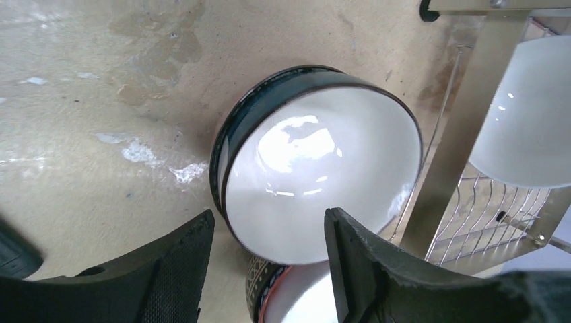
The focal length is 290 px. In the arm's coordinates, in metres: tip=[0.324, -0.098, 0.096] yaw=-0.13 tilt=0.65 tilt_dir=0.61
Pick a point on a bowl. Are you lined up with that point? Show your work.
Bowl: pixel (520, 155)
Going straight down, the gripper lands at: (263, 200)
Gap right in the picture ~ 0.230 m
Gap up in the picture ~ -0.008 m (as if seen from straight overhead; perspective puts the point's pixel above the landing spot)
Picture right, in the arm's axes = (cos(yaw), sin(yaw)) = (cos(-0.13), sin(-0.13)) = (0.992, -0.130)
Picture up, in the arm's axes = (-sin(yaw), cos(yaw)) = (0.130, 0.992)
Move = gap right * picture right + gap up * picture up = 0.230 * (0.992, -0.130) + (-0.008) * (0.130, 0.992) = (0.227, -0.038) m
New position = tip + move = (0.324, -0.098) + (0.227, -0.038) = (0.551, -0.136) m
Distance to move = sqrt(0.227**2 + (-0.038)**2) = 0.230 m
Lined up (within 0.02 m)? 0.230 >= 0.02, so no
